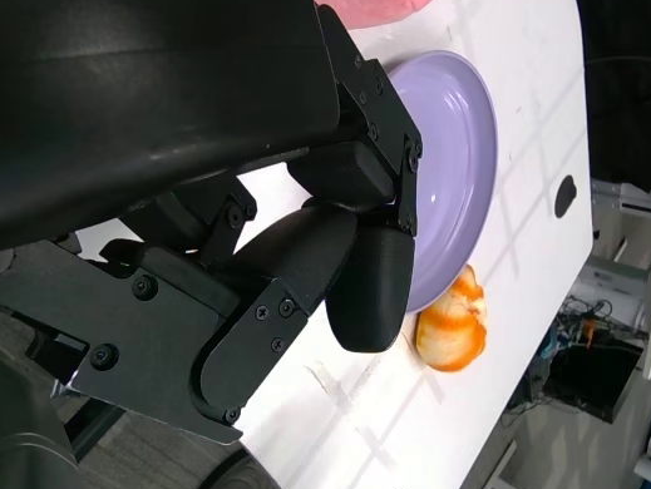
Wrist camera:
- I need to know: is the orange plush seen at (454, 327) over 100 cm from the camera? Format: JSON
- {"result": false}
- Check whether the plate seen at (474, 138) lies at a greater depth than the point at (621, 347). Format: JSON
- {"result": false}
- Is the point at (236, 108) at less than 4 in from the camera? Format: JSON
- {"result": true}
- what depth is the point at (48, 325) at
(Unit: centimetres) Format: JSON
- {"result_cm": 7.5}
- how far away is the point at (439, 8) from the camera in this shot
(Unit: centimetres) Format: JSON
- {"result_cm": 38.3}
